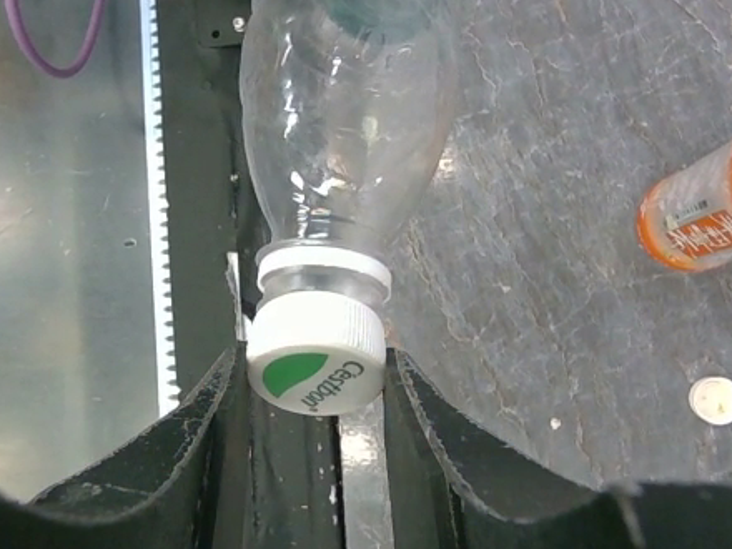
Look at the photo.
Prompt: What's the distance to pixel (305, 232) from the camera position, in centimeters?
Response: 15.2

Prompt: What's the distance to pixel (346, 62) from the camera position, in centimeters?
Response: 15.9

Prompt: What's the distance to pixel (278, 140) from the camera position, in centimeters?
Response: 16.4

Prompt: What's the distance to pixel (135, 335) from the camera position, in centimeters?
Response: 48.3

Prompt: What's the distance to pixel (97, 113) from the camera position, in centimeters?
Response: 50.0

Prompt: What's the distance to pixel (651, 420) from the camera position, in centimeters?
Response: 44.9

